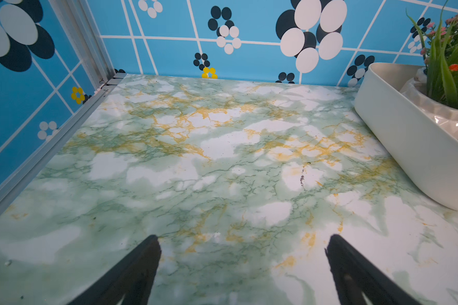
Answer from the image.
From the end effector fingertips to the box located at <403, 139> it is 277 mm.
